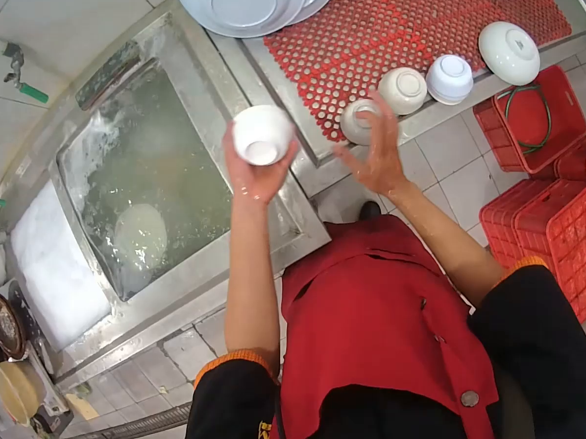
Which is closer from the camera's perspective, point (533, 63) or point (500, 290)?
point (500, 290)

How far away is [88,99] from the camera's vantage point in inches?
21.56

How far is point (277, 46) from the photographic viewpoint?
1.822 ft

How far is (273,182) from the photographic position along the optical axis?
46.9cm

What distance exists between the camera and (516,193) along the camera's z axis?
1207mm

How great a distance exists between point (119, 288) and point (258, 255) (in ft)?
1.537

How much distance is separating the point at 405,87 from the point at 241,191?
0.343 m

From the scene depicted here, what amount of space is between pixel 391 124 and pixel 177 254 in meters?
0.517

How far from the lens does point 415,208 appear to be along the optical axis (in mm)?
440

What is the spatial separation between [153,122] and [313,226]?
0.432 metres

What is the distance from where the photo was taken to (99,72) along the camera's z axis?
0.540 metres

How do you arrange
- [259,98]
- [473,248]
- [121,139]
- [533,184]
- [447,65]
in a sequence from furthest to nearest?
[533,184], [121,139], [259,98], [447,65], [473,248]

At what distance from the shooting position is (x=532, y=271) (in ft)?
0.956

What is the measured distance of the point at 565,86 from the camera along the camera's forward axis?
98.6 centimetres

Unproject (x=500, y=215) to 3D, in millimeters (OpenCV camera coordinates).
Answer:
(969, -24, 1176)

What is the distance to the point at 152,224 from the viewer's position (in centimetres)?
64.6

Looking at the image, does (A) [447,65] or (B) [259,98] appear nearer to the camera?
(A) [447,65]

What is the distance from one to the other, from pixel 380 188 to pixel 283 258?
0.237 meters

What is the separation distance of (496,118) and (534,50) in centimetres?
77.2

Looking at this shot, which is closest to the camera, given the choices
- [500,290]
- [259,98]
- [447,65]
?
[500,290]

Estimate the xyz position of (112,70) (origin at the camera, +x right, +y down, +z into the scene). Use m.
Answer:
(-0.418, -0.338, 0.533)

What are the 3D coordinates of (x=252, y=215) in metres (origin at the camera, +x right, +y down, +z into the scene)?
(-0.061, -0.006, 0.448)
